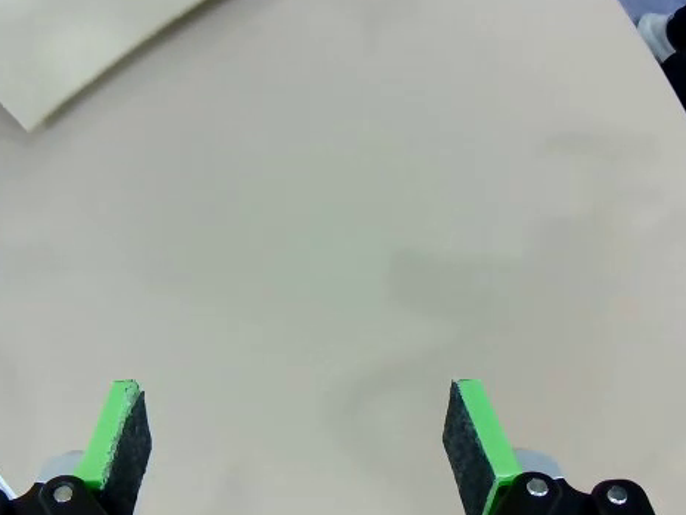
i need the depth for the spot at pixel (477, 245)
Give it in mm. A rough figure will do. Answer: 339mm
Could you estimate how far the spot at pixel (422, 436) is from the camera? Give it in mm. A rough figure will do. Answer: 351mm
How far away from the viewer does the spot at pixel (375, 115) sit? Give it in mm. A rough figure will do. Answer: 321mm
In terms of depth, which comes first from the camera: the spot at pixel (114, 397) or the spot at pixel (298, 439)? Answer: The spot at pixel (114, 397)
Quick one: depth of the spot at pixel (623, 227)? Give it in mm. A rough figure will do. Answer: 343mm
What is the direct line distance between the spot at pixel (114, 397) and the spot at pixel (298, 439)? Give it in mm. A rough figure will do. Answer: 242mm
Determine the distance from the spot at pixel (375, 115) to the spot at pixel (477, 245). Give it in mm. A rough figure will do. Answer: 105mm
